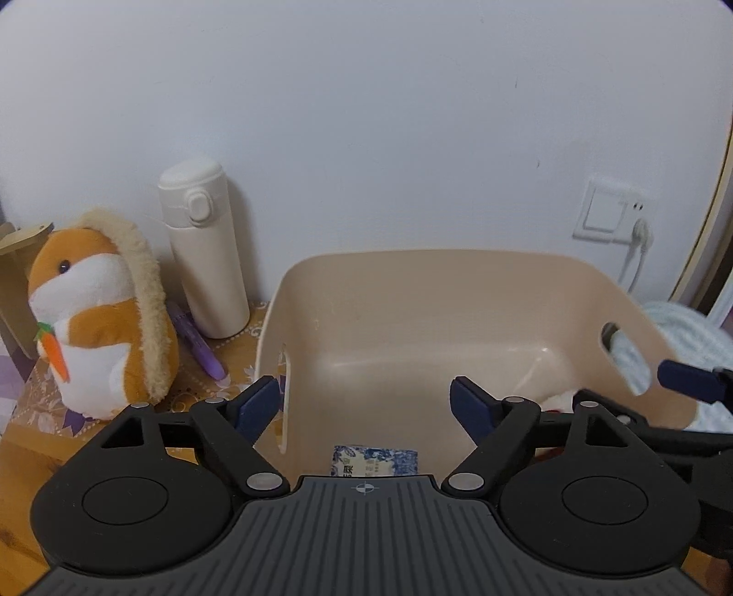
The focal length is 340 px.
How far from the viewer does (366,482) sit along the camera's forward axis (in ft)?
0.20

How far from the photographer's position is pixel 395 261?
27.2 centimetres

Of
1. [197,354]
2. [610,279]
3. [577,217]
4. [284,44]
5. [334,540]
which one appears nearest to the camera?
[334,540]

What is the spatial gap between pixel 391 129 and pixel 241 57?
0.16 m

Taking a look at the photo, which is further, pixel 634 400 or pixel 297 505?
pixel 634 400

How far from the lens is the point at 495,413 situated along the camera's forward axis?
0.10 m

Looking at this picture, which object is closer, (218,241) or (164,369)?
(164,369)

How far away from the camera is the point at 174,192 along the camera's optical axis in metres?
0.24

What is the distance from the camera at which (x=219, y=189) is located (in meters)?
0.26

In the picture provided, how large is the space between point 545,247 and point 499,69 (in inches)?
9.32

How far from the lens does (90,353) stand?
0.624ft

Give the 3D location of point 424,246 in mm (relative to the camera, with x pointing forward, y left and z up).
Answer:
(384, -69, 62)

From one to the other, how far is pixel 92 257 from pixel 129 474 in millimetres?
221

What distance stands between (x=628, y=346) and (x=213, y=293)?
1.275ft

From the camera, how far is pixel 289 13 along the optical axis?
0.21 m

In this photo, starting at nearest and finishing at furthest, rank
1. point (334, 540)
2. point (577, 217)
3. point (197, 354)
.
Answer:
point (334, 540), point (197, 354), point (577, 217)

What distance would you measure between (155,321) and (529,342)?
352 millimetres

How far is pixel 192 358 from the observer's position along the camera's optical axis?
1.050 feet

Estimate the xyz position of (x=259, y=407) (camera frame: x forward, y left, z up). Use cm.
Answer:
(11.6, 3.8, -3.9)

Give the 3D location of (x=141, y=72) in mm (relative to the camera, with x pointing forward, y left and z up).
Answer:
(217, 211, 217)

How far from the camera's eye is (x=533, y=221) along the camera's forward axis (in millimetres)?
378

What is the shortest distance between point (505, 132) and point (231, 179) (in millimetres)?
285
